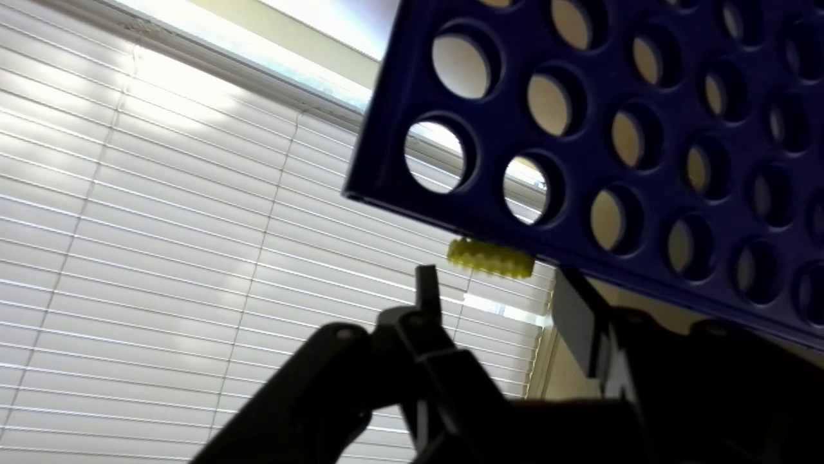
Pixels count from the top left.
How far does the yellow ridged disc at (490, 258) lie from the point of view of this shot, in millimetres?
The camera is 158 mm from the yellow ridged disc at (490, 258).
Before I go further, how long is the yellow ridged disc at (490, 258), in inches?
1.2 in end to end.
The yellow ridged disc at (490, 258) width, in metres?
About 0.011 m.
